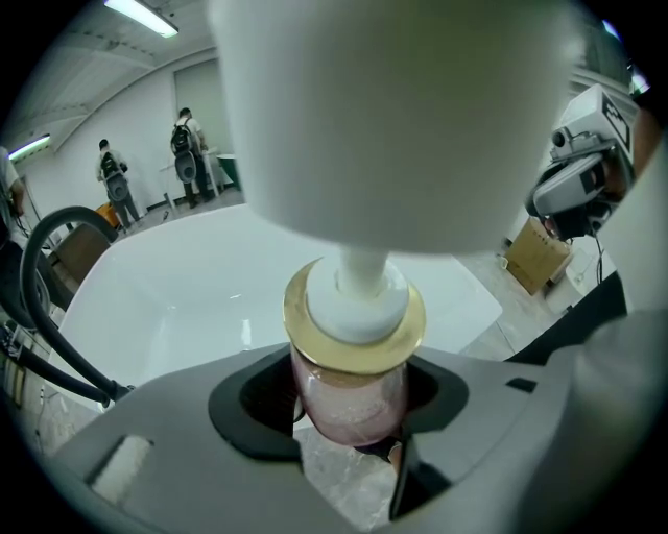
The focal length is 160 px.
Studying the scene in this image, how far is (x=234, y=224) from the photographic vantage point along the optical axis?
61.7cm

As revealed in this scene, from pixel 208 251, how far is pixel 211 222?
5.69 inches

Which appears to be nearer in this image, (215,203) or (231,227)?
(231,227)

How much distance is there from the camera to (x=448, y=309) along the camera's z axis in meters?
0.324

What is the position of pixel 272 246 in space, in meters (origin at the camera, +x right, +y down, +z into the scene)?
(-0.293, -0.087, 0.714)

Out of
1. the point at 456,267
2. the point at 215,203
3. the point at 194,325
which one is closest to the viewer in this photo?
the point at 456,267

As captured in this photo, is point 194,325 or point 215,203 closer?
point 194,325

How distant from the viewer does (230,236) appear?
633mm

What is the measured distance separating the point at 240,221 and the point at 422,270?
73.5 centimetres

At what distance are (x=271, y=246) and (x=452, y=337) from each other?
744 millimetres

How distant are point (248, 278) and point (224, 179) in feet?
9.936

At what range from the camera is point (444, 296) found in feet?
1.165

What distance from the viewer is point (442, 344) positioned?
26.2 cm

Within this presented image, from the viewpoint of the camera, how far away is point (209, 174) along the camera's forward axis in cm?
204.3

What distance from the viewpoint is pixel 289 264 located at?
73.9 cm

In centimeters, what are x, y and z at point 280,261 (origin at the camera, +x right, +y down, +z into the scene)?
(-26.2, -1.8, 73.1)

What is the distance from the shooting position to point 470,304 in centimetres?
31.9
